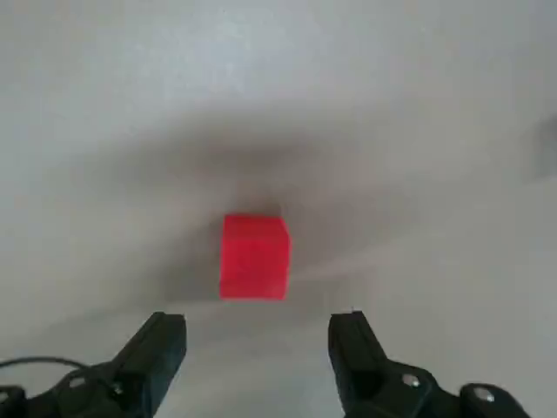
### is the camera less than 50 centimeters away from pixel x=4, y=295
yes

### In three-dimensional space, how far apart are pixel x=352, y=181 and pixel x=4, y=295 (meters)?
0.211

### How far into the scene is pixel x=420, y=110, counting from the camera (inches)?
7.4

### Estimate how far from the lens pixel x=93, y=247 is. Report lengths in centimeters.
18.9

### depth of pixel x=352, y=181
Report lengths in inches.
7.7

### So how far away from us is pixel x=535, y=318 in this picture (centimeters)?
24.6

